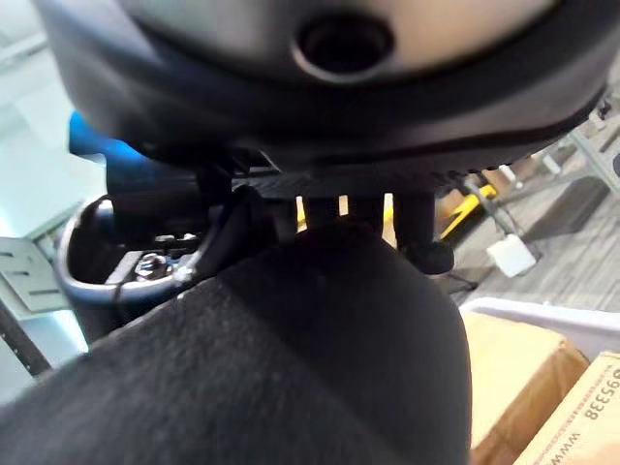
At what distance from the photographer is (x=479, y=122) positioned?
2.09 inches

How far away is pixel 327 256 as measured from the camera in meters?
0.07

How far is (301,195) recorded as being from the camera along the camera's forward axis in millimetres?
88

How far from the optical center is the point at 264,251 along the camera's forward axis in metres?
0.07

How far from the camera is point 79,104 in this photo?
5.5 centimetres

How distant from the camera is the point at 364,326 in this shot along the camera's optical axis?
0.06 meters

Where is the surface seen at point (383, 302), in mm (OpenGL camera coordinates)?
(16, -15, -67)

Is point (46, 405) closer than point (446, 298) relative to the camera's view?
Yes

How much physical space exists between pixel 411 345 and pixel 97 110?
0.08m

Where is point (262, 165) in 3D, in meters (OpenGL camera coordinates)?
(-0.013, 0.017, -0.070)

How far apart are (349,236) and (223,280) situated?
3.6 centimetres

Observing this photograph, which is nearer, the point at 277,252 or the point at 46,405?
the point at 46,405

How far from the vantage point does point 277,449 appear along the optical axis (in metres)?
0.05

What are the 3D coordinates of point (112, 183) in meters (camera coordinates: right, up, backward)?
(-0.042, 0.011, -0.061)

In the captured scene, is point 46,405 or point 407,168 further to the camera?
point 407,168

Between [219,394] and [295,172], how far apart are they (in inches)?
1.81

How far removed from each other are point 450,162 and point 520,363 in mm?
272

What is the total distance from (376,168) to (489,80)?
2.5 cm

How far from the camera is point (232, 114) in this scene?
51 mm

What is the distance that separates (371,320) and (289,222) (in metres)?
0.06

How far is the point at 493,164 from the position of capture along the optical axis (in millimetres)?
64
